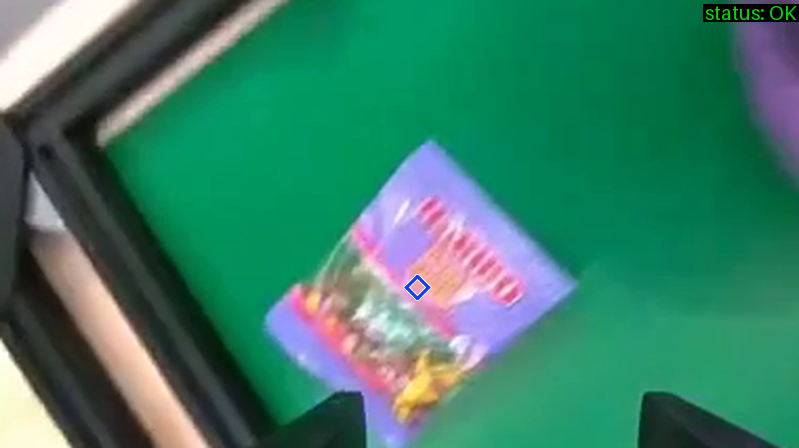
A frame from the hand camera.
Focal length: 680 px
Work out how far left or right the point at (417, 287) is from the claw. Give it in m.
left 0.022 metres
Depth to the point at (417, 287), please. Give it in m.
0.245 metres
